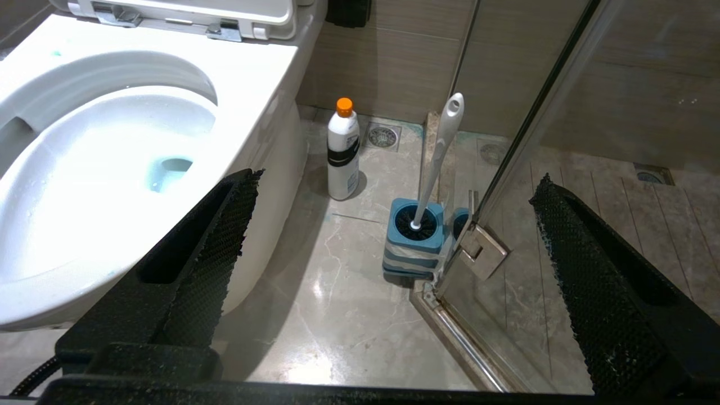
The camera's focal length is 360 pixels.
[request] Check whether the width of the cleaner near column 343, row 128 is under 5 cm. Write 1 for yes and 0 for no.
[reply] 0
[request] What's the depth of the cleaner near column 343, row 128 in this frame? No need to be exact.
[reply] Approximately 72 cm
